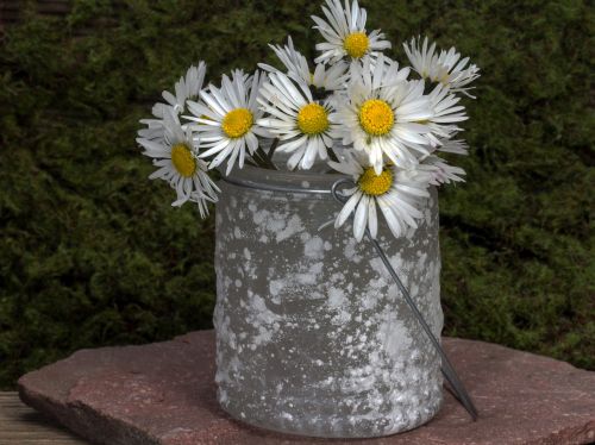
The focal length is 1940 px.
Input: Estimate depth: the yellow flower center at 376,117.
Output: That's 16.9 inches.
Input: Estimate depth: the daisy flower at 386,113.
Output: That's 17.0 inches.
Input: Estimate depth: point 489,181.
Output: That's 22.6 inches.
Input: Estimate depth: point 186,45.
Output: That's 22.6 inches.
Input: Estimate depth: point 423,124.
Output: That's 17.3 inches.
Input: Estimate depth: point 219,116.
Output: That's 17.6 inches.
